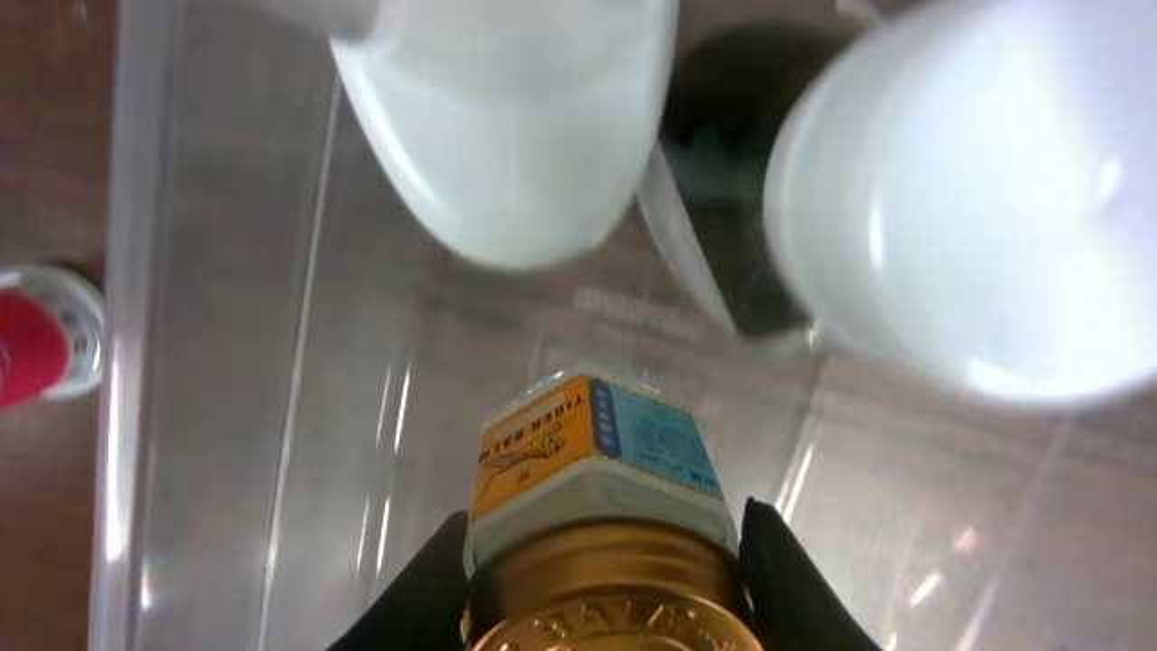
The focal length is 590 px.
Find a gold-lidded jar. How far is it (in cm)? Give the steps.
Location: (617, 584)
Opposite edges: (472, 584), (742, 584)
Span in the image = 742 - 472 = 270 px
Physical span ≈ 3.3 cm
Depth = focal length · physical span / span in the image = 590 · 3.3 / 270 = 7.2 cm
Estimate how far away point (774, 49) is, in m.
0.142
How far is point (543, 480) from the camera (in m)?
0.085
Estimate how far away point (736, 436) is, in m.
0.167
